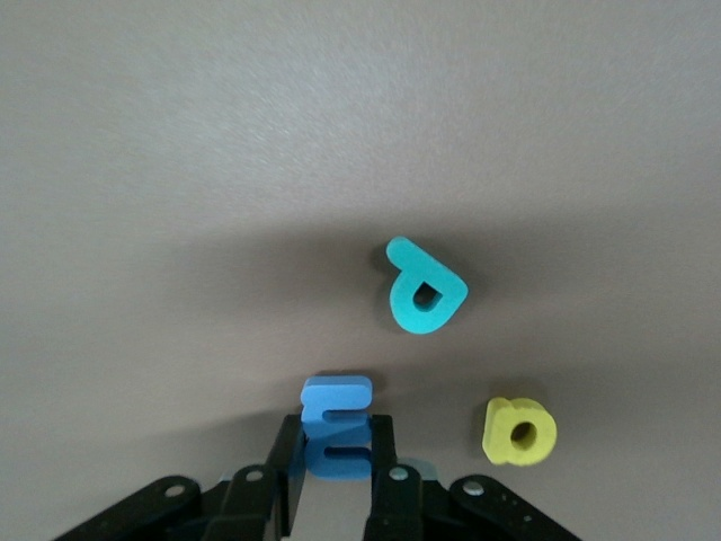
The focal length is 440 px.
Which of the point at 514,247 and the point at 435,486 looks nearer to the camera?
the point at 435,486

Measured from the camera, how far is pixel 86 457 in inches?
6.47

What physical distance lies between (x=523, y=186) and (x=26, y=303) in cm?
17.8

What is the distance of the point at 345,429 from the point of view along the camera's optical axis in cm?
14.9

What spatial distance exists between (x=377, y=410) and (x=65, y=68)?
156 mm

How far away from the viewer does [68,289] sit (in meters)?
0.15

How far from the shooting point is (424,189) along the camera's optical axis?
148 mm

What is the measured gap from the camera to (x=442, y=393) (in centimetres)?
16.3

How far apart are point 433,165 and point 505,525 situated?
10.6cm

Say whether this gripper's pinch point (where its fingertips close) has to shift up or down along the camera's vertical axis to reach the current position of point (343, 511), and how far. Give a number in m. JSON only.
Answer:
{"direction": "down", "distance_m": 0.031}

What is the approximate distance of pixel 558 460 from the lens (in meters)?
0.17

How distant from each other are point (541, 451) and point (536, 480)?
17 millimetres

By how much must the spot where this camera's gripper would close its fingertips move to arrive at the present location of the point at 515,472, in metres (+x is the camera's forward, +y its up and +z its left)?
(0.006, -0.015, -0.070)

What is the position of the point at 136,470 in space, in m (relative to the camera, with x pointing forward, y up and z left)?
(0.166, -0.075, 0.087)

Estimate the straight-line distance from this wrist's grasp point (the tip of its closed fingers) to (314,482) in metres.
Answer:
0.02

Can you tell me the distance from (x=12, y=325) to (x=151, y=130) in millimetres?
86

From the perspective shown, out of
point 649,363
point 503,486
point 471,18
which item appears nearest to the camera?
point 503,486

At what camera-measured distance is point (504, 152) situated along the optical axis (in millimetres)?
146

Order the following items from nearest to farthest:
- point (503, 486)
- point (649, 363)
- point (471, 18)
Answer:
1. point (503, 486)
2. point (471, 18)
3. point (649, 363)

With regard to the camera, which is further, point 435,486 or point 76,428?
point 76,428

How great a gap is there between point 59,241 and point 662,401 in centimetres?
22.8

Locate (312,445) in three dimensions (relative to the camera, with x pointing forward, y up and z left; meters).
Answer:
(0.150, -0.059, 0.018)

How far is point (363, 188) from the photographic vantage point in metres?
0.15

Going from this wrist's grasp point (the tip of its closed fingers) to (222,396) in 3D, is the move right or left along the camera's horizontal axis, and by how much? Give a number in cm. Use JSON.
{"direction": "left", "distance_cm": 4.2}

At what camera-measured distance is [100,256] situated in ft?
0.49

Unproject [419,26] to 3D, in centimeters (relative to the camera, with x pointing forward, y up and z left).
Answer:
(13.8, 7.9, -1.8)
